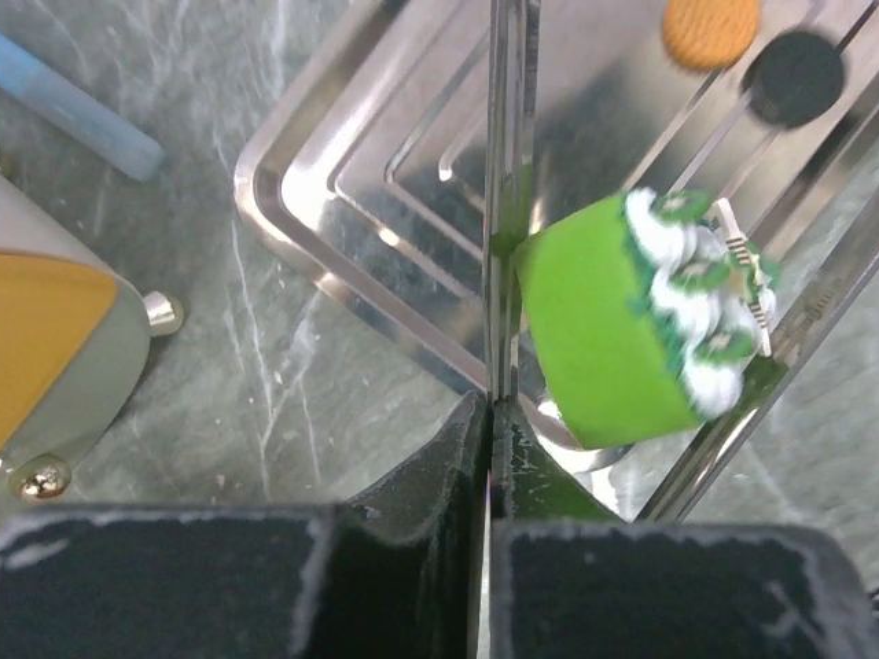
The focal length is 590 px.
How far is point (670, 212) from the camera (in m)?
0.118
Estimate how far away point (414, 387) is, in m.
0.327
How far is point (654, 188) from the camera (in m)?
0.317
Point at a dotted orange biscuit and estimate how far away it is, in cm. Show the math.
Position in the image: (708, 26)
Edge pixels: (662, 35), (756, 35)
Span in pixels = 756 - 662 = 94 px
Actual span ≈ 4.7 cm
Depth = focal length · actual span / span in pixels = 590 · 4.7 / 94 = 29.5 cm
